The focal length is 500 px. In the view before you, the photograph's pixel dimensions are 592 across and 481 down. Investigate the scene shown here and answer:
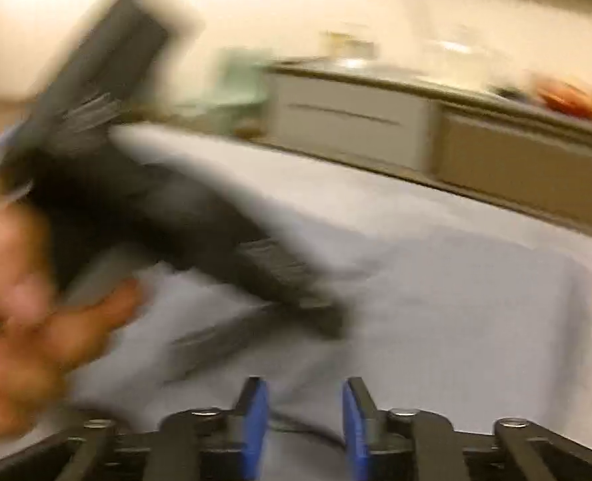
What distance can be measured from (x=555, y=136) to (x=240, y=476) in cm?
139.0

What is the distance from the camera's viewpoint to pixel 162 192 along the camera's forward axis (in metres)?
0.177

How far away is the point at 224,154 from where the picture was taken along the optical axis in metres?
0.671

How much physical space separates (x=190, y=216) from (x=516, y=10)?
170.2cm

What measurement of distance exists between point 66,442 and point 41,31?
359.5 cm

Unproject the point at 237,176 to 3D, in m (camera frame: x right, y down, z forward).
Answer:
(-0.070, -0.077, 0.593)

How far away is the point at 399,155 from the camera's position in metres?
1.540

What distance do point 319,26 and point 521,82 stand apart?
2.757 ft

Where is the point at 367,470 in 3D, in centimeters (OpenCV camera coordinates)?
(1.3, 4.3, 8.7)

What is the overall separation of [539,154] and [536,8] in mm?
601

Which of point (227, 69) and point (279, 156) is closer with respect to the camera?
point (279, 156)

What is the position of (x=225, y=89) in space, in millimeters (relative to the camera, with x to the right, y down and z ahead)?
(-314, -670, 2127)

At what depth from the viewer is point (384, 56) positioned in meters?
1.811

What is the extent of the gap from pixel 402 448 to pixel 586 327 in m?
0.319

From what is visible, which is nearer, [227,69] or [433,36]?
[433,36]

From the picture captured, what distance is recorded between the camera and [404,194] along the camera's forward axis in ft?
1.819

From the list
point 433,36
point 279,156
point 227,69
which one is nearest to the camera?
point 279,156

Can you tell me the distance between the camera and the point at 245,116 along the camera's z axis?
6.639 feet

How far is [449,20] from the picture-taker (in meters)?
1.614

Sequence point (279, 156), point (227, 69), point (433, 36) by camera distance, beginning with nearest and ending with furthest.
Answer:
1. point (279, 156)
2. point (433, 36)
3. point (227, 69)

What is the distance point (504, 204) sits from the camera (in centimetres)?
135.5
